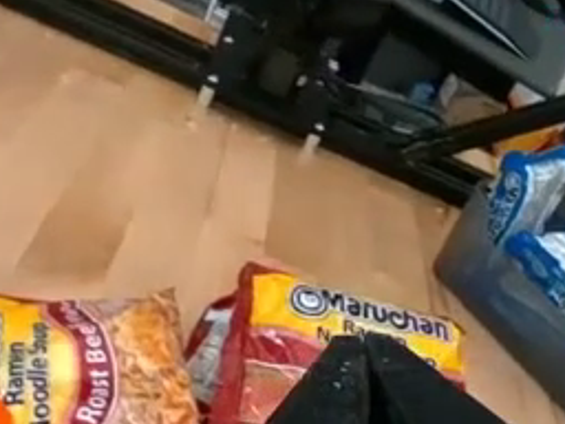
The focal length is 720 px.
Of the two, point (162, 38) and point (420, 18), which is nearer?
point (162, 38)

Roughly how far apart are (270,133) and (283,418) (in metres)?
0.598

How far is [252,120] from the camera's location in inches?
26.42

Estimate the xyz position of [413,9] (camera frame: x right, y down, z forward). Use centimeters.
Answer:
(18.9, -29.0, 103.6)

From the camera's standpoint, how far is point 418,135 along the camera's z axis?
0.706 meters

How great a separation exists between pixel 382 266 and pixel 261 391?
25.5 cm

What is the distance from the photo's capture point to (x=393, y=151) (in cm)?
69.6

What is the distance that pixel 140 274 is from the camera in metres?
0.439

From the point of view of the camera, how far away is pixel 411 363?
93 mm

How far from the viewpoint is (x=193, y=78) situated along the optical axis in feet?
2.172

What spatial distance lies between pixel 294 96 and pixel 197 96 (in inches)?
3.55

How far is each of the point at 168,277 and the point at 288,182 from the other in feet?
0.623

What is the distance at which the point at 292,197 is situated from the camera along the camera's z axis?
1.947ft

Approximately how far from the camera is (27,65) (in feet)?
1.884

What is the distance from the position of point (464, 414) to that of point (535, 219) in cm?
52.9

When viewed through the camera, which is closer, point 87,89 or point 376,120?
point 87,89

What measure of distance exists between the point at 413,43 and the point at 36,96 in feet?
2.171

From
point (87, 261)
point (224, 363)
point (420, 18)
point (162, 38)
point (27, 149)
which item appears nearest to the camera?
point (224, 363)

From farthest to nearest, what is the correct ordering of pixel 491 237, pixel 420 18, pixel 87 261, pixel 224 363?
pixel 420 18 > pixel 491 237 > pixel 87 261 > pixel 224 363

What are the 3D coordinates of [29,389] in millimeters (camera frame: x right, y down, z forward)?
(-107, 75, 300)

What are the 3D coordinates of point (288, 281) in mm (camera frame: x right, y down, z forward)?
(3, 39, 395)

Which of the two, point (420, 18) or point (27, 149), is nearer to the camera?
point (27, 149)

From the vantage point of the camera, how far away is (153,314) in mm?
359
